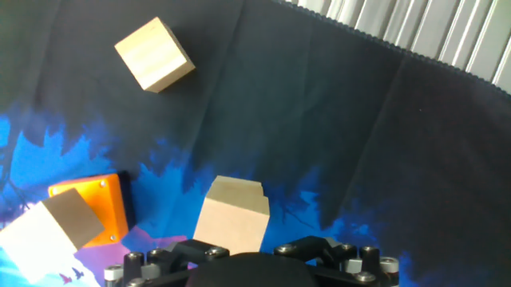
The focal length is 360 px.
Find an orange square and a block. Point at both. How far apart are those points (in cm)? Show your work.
Orange square: pixel (98, 188), depth ~ 42.8 cm
Block: pixel (158, 63), depth ~ 41.8 cm
Difference in the image plane ~ 16.3 cm
Depth difference = 42.8 - 41.8 = 1.0 cm
Total distance = sqrt(difference in the image plane**2 + depth difference**2) = sqrt(16.3**2 + 1.0**2) = 16.3 cm
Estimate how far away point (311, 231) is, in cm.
49.6
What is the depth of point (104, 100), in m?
0.480
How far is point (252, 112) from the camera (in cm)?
48.2
